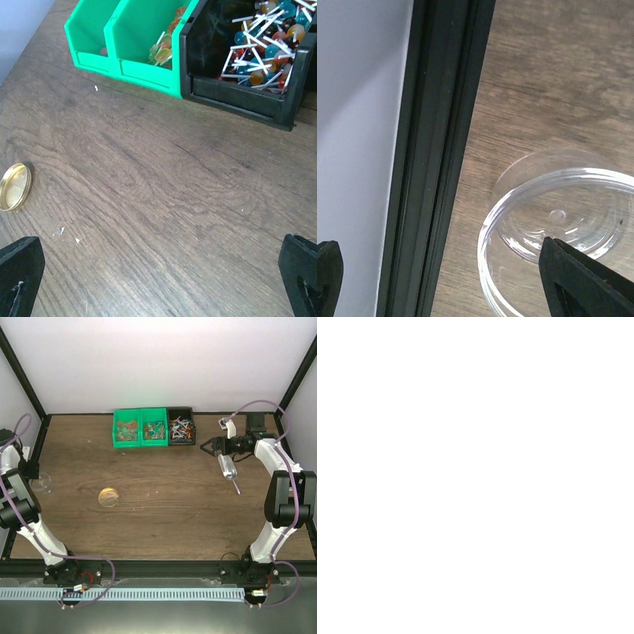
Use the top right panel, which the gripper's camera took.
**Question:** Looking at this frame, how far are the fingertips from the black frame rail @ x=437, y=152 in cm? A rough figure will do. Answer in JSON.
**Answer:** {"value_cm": 9}

